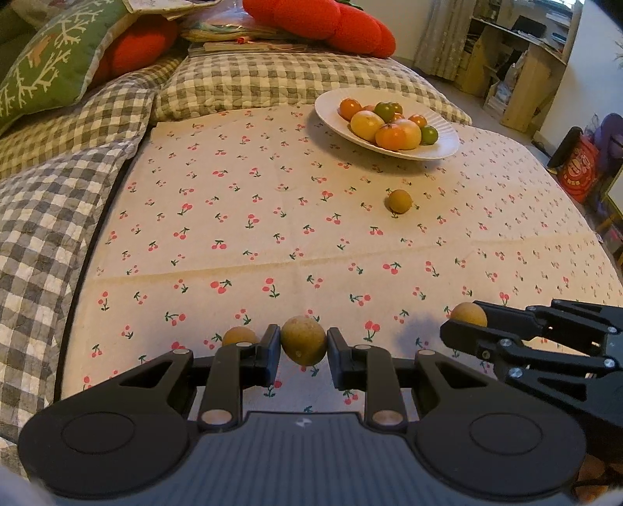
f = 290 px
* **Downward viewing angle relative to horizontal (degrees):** 52
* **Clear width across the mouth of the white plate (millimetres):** 194
